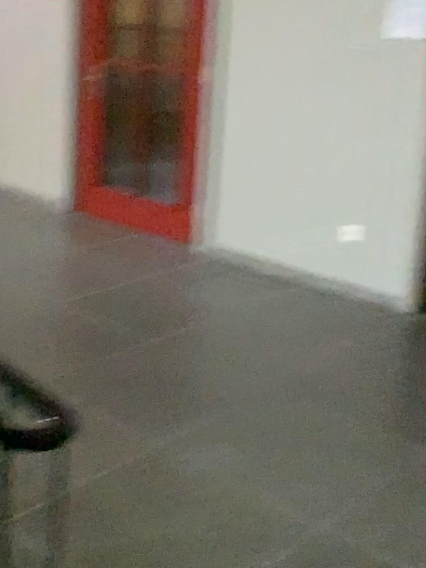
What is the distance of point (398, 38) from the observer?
178 inches

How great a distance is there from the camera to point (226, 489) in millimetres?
2877

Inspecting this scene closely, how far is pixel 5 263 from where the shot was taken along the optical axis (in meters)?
4.87

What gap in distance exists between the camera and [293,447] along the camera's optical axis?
125 inches

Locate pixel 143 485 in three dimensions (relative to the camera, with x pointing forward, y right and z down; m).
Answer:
(2.85, -0.22, 0.63)

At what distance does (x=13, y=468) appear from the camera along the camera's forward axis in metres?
2.88

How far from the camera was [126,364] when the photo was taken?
3716 mm

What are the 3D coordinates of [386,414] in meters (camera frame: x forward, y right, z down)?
(3.47, 0.66, 0.50)

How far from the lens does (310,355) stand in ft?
13.0

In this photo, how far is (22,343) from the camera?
382 centimetres

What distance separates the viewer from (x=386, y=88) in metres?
4.64

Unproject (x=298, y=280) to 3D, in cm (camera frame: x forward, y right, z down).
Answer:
(502, 48, -2)
